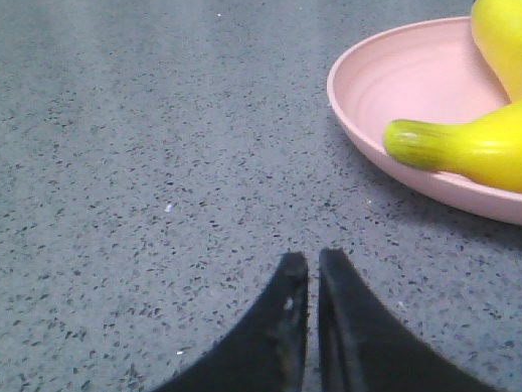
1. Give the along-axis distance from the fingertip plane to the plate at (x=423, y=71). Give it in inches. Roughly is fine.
~9 inches
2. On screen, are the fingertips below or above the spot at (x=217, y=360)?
above
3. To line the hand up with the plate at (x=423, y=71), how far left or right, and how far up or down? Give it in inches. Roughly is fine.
3 inches to the right / 1 inch up
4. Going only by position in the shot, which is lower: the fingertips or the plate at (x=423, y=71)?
the fingertips
